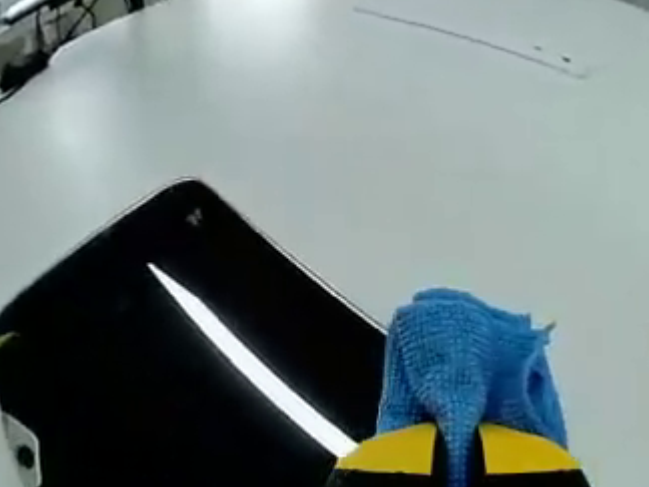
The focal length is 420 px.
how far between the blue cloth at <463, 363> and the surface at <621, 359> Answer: 83 millimeters or so.
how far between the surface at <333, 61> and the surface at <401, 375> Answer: 313 millimeters or so.
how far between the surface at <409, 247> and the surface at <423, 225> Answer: 17 millimeters or so.
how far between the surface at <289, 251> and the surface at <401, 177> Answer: 76 millimeters or so.
